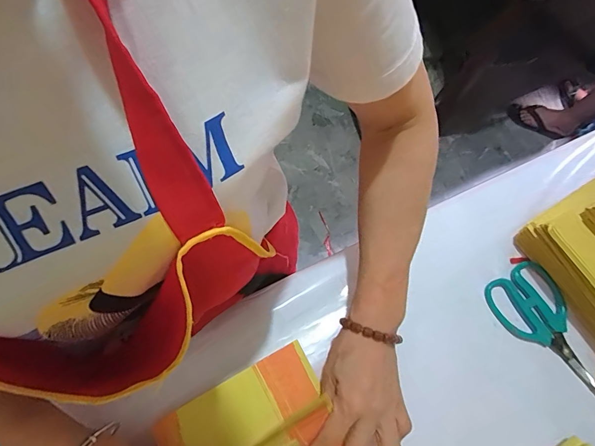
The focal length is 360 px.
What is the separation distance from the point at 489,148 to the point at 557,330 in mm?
1388

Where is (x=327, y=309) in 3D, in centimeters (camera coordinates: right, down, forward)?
(3.4, 9.7, 40.9)

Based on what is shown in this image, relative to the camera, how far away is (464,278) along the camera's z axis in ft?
1.424

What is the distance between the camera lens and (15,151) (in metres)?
0.141

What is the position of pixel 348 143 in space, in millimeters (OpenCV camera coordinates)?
(219, -339, 1553)

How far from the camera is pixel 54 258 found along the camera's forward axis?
15.7cm

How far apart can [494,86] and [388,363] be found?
1.801 metres

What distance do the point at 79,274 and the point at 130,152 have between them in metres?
0.061

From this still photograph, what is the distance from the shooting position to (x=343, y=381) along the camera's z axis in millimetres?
309

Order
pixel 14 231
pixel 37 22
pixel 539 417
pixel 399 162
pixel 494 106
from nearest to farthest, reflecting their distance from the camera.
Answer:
pixel 37 22 < pixel 14 231 < pixel 399 162 < pixel 539 417 < pixel 494 106

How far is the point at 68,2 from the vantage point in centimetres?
12.3

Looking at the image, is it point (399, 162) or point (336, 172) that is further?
point (336, 172)

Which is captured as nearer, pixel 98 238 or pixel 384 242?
pixel 98 238

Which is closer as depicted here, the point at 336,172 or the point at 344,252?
the point at 344,252

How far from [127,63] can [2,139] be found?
2.30 inches

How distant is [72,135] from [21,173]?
0.025 meters

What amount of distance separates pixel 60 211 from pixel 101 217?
1.6 cm

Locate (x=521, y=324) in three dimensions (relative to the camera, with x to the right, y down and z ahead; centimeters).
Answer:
(25.4, 11.5, 41.0)

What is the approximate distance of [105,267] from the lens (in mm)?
170

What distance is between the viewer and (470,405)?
0.415 metres

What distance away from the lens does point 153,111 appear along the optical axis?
137 mm

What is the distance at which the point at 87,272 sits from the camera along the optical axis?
6.59 inches

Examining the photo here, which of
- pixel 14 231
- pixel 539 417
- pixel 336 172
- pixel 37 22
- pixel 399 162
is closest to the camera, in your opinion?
pixel 37 22
